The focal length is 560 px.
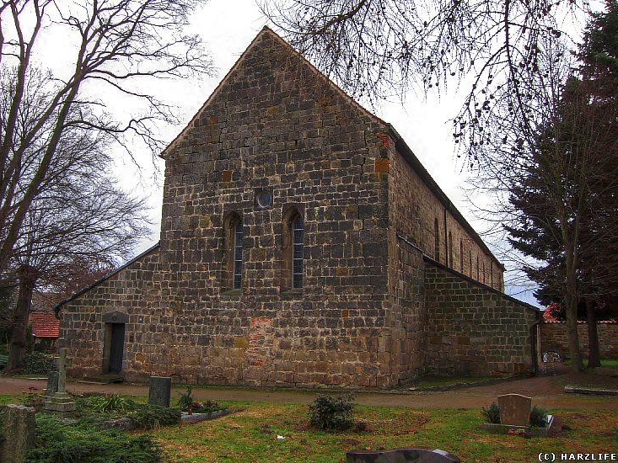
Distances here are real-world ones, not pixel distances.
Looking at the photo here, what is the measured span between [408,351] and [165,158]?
35.0ft

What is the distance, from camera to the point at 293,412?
1214 cm

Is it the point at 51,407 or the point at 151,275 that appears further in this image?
the point at 151,275

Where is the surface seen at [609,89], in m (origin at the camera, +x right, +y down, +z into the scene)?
(9.65, -4.57, 18.11)

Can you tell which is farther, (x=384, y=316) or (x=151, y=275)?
(x=151, y=275)

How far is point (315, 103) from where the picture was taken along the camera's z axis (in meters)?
17.7

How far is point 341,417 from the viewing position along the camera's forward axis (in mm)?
10115

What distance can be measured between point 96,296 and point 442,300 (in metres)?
12.3

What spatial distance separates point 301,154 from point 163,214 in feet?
18.1

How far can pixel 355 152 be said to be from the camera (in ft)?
55.7

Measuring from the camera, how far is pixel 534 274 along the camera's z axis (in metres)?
20.2

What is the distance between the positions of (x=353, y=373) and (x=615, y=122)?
11.6 meters

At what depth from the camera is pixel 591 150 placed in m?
17.9

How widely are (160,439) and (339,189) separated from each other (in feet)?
31.4

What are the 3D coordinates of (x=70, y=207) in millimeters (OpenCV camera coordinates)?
(-11310, -1141, 26196)

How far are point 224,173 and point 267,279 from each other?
398cm

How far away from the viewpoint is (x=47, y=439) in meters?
7.63

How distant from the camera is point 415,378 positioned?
59.5ft

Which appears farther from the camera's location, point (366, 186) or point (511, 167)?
point (366, 186)

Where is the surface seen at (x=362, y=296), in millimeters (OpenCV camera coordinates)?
(1562, 1892, 16173)

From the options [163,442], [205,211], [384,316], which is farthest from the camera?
[205,211]

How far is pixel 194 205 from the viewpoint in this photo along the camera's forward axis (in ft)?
62.4

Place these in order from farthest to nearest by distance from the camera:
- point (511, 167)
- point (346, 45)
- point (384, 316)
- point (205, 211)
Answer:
1. point (205, 211)
2. point (384, 316)
3. point (511, 167)
4. point (346, 45)
